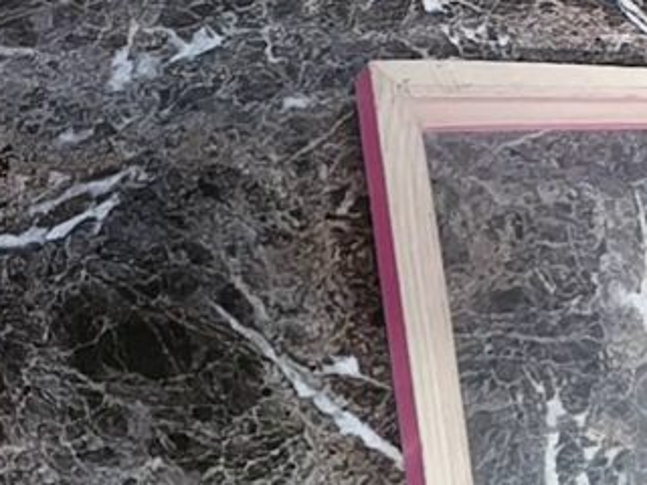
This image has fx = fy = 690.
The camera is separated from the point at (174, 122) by 23.2 centimetres.
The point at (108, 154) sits 22.5 centimetres from the camera.
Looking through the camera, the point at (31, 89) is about 22.4 centimetres away.
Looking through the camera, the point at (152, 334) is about 21.6 centimetres away.
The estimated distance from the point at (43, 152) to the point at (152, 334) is 7.1 centimetres.
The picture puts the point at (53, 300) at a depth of 21.1 centimetres.
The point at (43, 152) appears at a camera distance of 22.0 centimetres.
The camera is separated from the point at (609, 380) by 24.5 centimetres.
